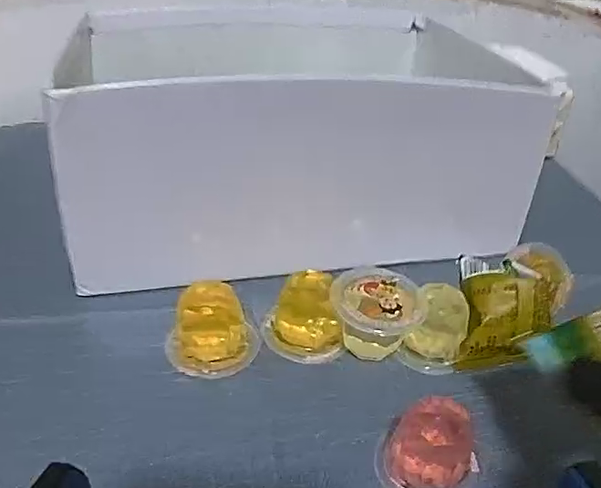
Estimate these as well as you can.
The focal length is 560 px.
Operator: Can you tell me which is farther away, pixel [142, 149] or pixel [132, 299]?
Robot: pixel [132, 299]
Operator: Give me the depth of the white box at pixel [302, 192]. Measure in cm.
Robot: 29.8 centimetres
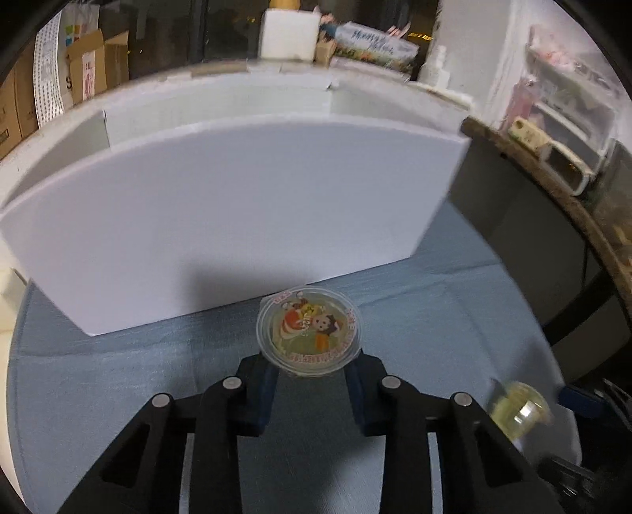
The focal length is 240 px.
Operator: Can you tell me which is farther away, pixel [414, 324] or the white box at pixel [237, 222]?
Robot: pixel [414, 324]
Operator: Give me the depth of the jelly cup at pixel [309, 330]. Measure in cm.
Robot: 10.6 centimetres
